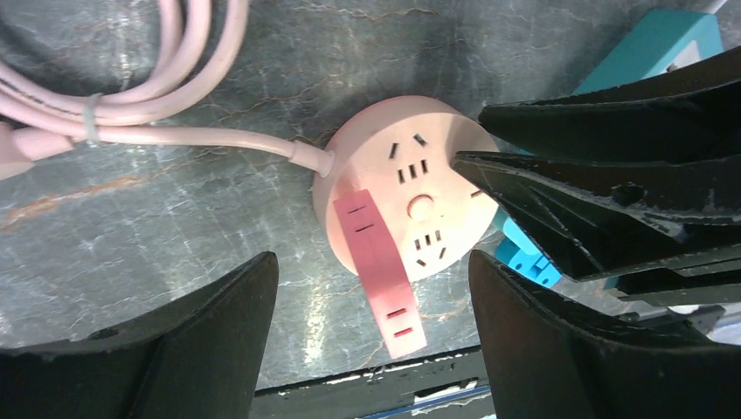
hand lateral shift for the teal power strip ... right by 6.4 inches
hand lateral shift for the socket ... right by 0.4 inches
approach-axis distance from the jaw tips to the teal power strip ... 4.6 inches
